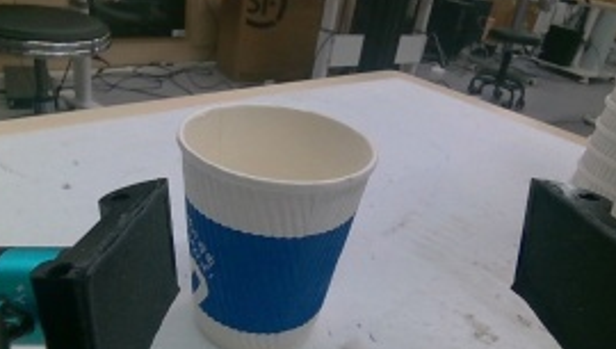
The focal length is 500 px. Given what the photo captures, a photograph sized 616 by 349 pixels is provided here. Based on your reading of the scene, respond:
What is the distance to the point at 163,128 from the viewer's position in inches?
16.57

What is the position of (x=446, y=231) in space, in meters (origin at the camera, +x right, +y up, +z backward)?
(0.095, -0.040, -0.341)

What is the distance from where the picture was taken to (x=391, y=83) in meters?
0.69

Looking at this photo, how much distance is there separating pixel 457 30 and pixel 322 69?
223.9 centimetres

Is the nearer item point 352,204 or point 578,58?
point 352,204

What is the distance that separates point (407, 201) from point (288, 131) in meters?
0.17

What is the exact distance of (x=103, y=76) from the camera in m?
2.42

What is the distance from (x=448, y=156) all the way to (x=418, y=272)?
208 millimetres

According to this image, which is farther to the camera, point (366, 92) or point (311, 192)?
point (366, 92)

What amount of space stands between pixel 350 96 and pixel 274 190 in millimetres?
446

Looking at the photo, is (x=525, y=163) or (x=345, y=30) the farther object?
(x=345, y=30)

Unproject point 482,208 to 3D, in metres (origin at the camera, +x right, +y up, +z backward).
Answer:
(0.135, -0.027, -0.384)

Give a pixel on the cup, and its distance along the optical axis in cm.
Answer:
(277,233), 17.2 cm

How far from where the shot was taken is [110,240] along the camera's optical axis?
78mm

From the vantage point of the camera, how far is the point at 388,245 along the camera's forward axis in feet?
1.03

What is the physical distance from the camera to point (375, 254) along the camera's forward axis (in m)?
0.30

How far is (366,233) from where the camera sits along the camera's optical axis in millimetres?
320

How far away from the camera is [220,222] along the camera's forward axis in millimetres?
175
